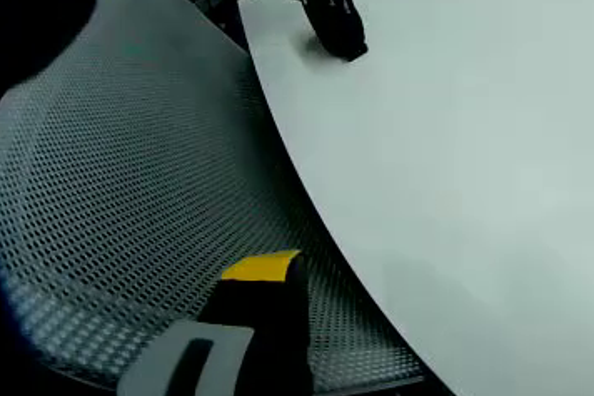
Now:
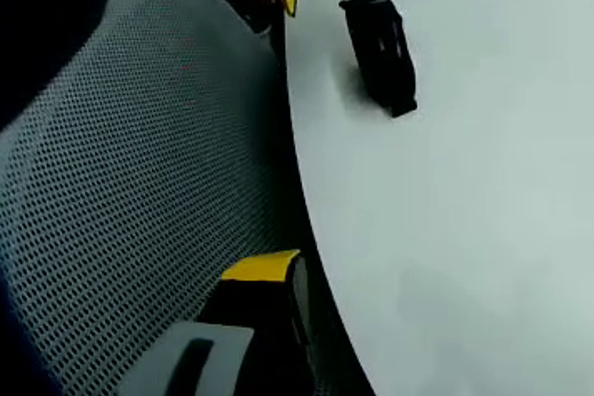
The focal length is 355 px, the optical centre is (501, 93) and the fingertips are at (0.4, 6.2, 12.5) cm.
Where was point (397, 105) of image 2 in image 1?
[350, 51]
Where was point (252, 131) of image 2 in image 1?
[235, 119]
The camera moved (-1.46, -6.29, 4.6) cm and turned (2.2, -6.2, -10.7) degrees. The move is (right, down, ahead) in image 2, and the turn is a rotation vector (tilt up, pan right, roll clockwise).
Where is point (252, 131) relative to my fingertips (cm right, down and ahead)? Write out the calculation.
In image 1: (235, 119)
Lens distortion: too large to triangulate
Depth ≈ 25.6 cm
Right of the camera ≈ -22.0 cm
Down from the camera ≈ 3.4 cm
Offset = (right, down, depth) − fingertips = (-22.0, 3.4, 25.6) − (0.4, 6.2, 12.5) = (-22.4, -2.8, 13.1) cm
Between the fingers? no
